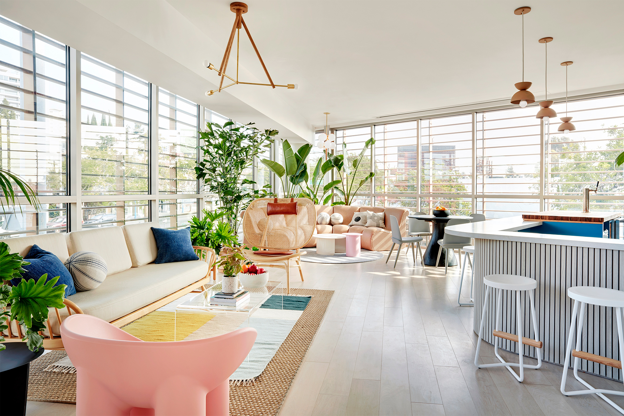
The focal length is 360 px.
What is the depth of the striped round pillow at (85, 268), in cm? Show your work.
Opposite edges: (78, 251), (95, 288)
Actual span ≈ 28.8 cm
Span in the image = sqrt((95 - 78)^2 + (288 - 251)^2) = 41 px
Depth = focal length * actual span / span in the image = 360 * 28.8 / 41 = 252.9 cm
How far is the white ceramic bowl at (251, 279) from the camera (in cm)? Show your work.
Opposite edges: (239, 279), (268, 279)
Actual span ≈ 25.8 cm
Span in the image = 268 - 239 = 29 px
Depth = focal length * actual span / span in the image = 360 * 25.8 / 29 = 320.3 cm
